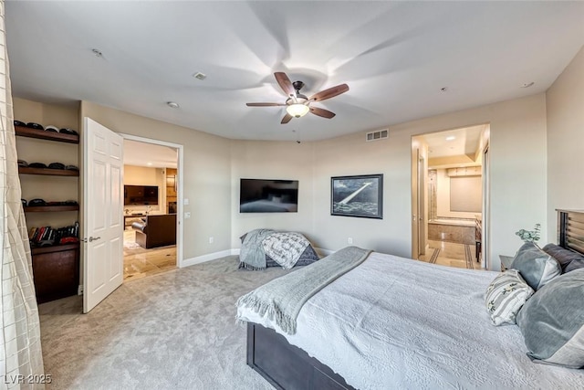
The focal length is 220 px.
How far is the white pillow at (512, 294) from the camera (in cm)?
131.7
